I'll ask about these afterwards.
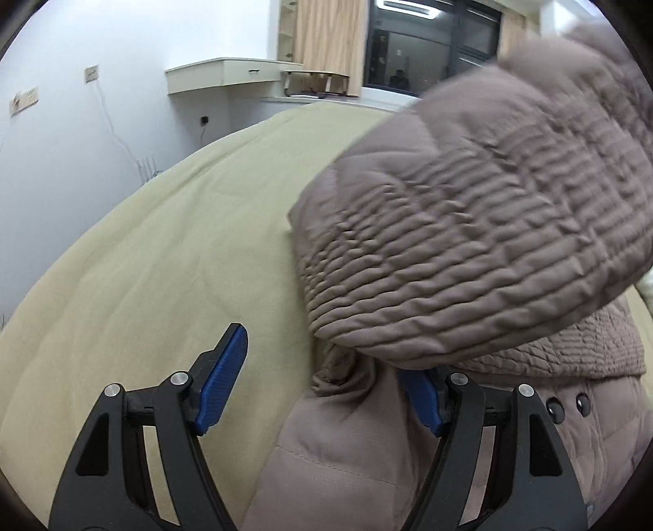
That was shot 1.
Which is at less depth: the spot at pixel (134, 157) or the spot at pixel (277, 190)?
It's the spot at pixel (277, 190).
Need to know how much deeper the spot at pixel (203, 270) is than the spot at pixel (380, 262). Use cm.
Estimated 6.6 cm.
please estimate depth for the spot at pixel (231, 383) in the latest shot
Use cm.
Close to 8.4 cm.
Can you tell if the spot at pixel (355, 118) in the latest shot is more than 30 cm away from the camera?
Yes.
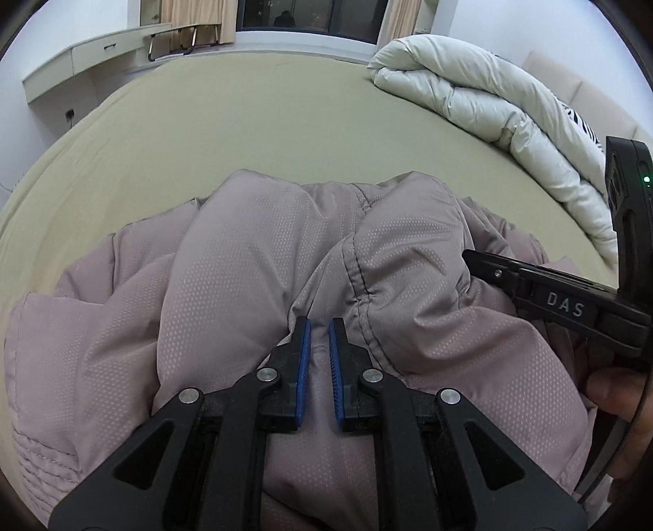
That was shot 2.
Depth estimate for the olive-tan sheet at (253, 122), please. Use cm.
It's 27.7 cm away.
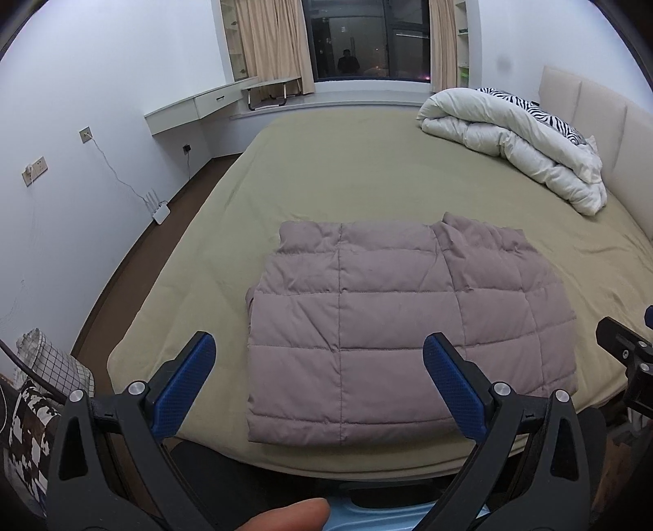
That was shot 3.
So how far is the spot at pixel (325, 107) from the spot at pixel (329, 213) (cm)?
Looks like 180.2 cm.
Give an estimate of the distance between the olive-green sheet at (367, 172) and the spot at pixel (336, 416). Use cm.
Roughly 59.5 cm.
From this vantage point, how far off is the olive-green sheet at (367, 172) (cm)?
Depth: 62.4 cm.
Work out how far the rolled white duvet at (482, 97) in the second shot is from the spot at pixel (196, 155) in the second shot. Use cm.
It's about 69.2 cm.
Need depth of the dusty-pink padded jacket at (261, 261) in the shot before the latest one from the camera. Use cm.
Roughly 12.5 cm.
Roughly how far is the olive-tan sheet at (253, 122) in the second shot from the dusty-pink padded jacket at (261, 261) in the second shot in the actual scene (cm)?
About 24.5 cm.
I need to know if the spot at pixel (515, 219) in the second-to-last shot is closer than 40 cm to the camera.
Yes.
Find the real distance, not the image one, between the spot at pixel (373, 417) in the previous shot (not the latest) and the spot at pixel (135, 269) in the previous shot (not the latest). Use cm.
Roughly 16.0 cm.
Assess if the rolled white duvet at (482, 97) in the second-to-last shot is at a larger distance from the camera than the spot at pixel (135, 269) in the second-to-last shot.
Yes.
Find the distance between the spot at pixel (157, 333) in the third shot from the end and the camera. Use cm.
I'd say 11.2 cm.
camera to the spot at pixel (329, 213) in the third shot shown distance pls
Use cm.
Close to 48.4 cm.
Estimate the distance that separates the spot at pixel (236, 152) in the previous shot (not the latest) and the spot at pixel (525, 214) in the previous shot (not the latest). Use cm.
Roughly 40.9 cm.
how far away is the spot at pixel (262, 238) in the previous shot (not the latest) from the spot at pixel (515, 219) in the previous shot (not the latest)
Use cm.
It comes to 33.4 cm.
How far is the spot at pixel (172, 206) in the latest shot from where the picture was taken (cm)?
170.2 cm.
